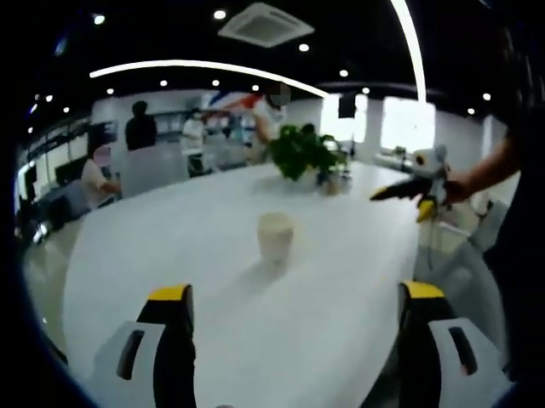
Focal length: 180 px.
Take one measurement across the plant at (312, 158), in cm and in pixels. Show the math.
Physical span ≈ 33.0 cm
Opposite edges: (269, 146), (338, 165)
Span in pixels = √((338 - 269)² + (165 - 146)²) = 72 px
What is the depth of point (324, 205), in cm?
71.7
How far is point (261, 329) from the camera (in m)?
0.239
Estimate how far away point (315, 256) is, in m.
0.423
